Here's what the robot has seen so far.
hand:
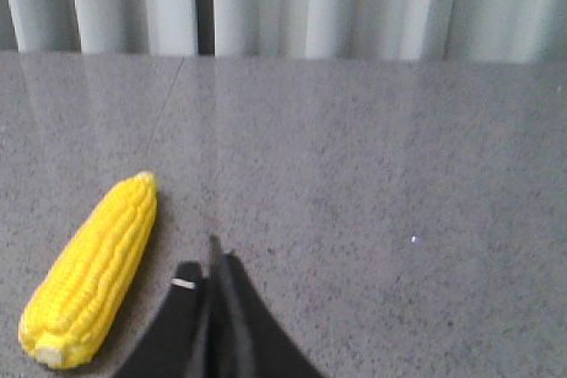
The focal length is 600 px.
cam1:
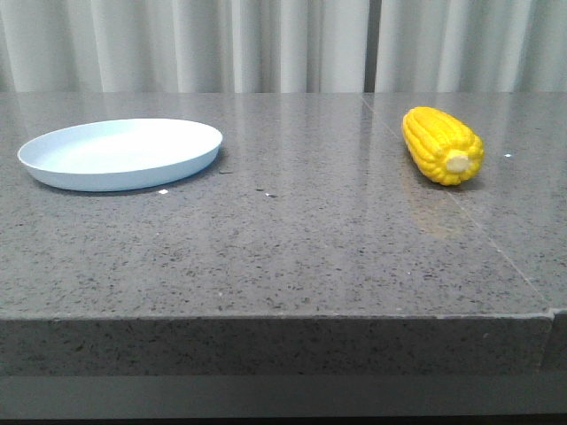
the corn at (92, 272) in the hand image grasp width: 5.0 centimeters
